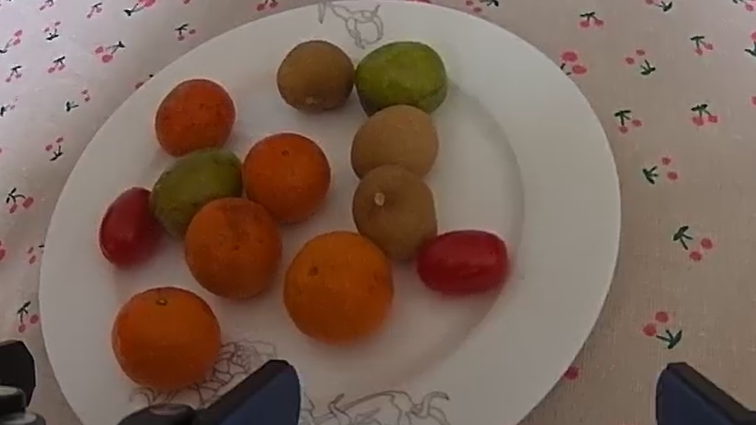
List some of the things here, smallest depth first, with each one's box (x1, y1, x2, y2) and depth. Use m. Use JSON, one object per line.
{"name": "brown round fruit", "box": [183, 198, 282, 299], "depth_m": 0.199}
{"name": "red cherry tomato", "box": [416, 230, 510, 296], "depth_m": 0.202}
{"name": "brown round fruit", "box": [352, 165, 438, 261], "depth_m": 0.204}
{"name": "red cherry tomato", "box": [99, 188, 163, 267], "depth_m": 0.216}
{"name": "green round fruit", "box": [150, 149, 243, 239], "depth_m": 0.216}
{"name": "brown round fruit", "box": [350, 104, 439, 178], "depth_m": 0.223}
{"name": "green round fruit", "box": [355, 41, 448, 115], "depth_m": 0.235}
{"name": "brown round fruit", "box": [276, 40, 354, 114], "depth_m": 0.246}

